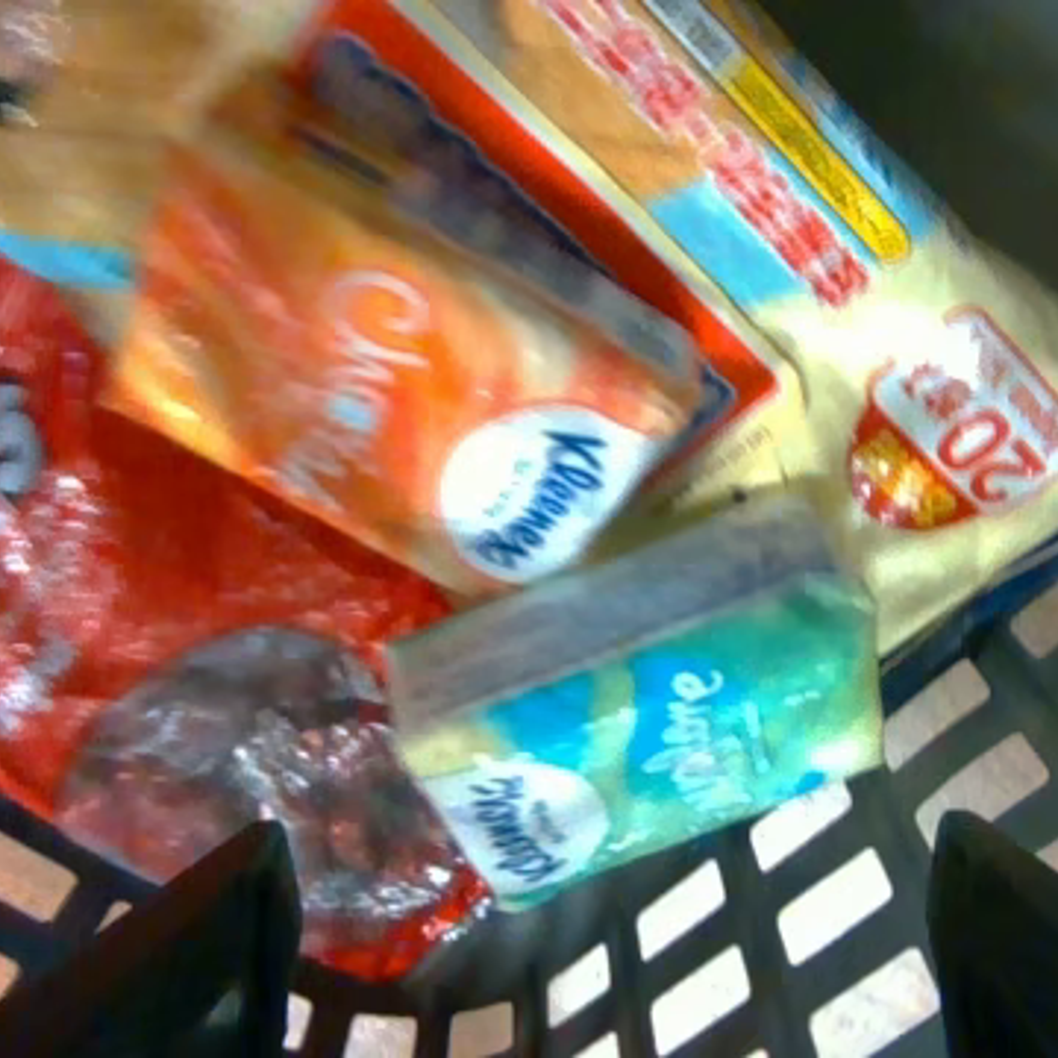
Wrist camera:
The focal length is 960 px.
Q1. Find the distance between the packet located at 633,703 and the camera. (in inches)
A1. 5.4 in.

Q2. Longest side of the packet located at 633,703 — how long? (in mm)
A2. 69 mm.

